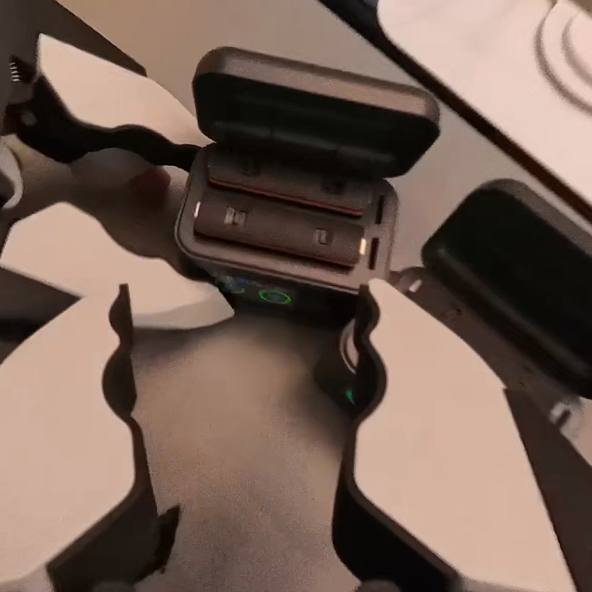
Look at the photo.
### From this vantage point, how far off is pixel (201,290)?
From the viewpoint of this photo, pixel (201,290) is 7.2in away.

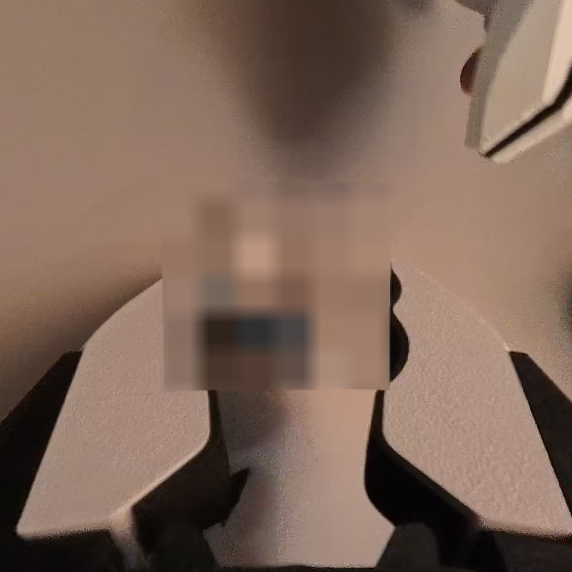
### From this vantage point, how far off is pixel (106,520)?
From the viewpoint of this photo, pixel (106,520) is 2.4in away.

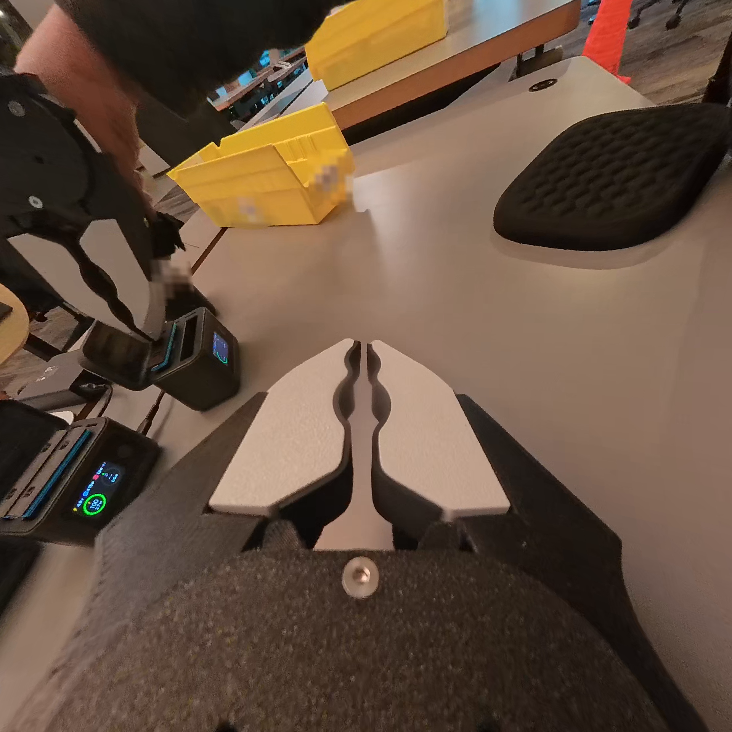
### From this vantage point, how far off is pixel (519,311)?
From the viewpoint of this photo, pixel (519,311) is 8.3in away.

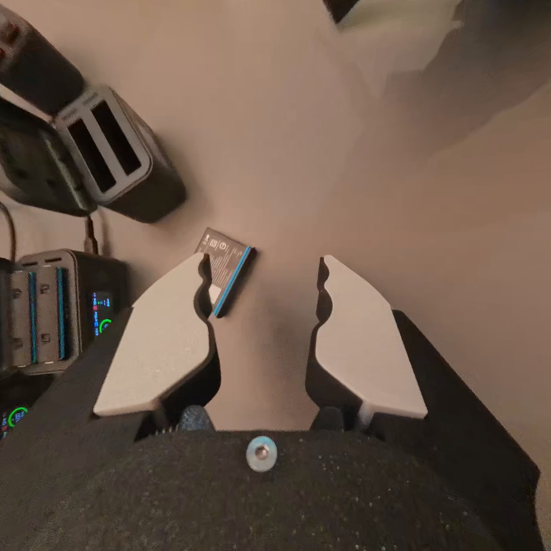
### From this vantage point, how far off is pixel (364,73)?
From the viewpoint of this photo, pixel (364,73) is 7.6in away.

